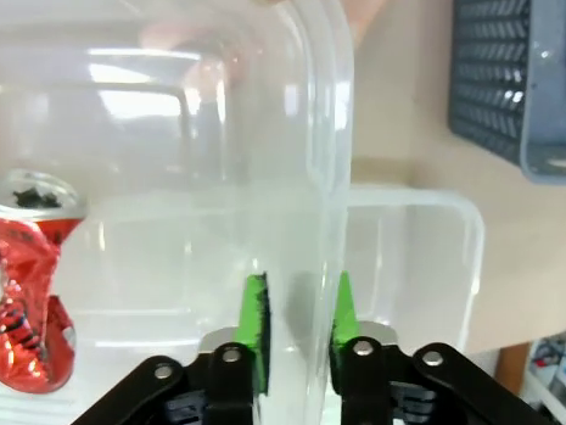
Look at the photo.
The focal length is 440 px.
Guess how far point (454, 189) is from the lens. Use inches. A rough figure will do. 16 inches
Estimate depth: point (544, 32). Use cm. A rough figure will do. 37 centimeters
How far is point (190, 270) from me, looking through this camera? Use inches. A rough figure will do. 15 inches
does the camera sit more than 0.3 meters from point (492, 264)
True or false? true
